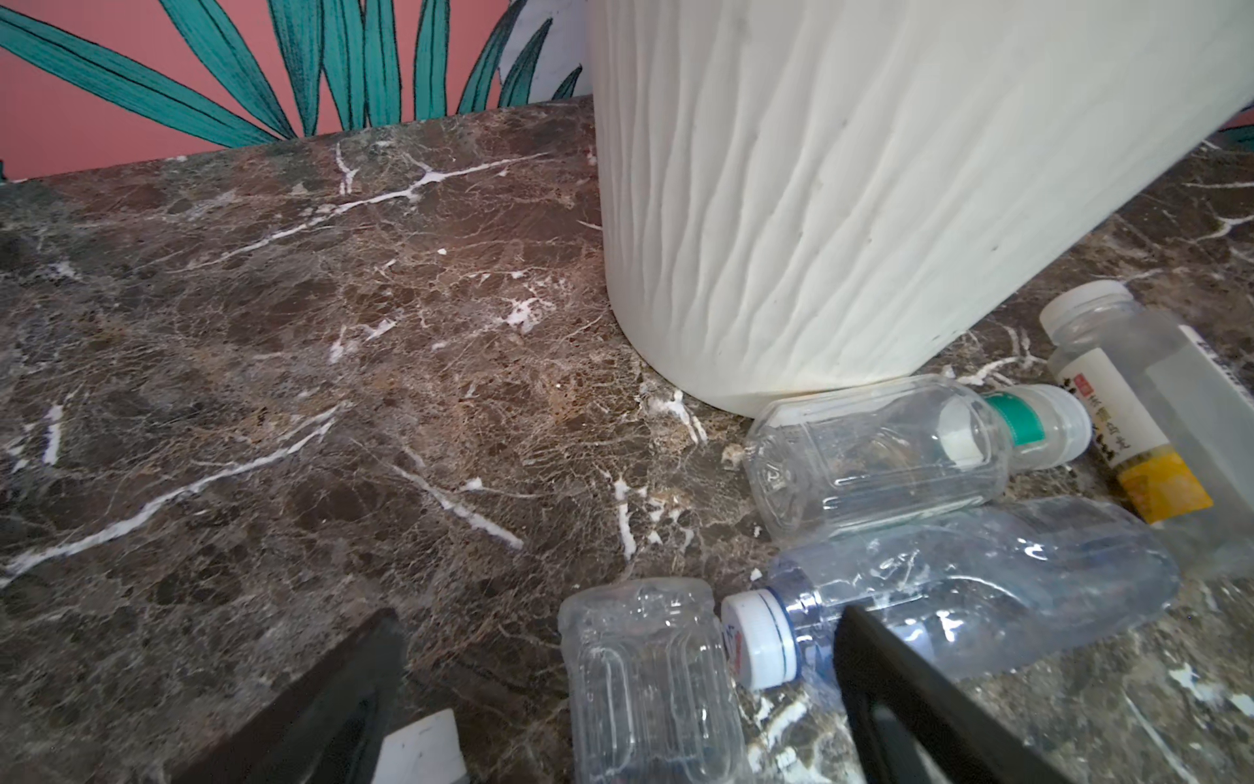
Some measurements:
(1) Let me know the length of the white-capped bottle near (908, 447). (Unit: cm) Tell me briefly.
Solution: close to 16.6 cm
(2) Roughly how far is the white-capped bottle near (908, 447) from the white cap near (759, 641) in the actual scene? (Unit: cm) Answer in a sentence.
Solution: It's about 10.2 cm.
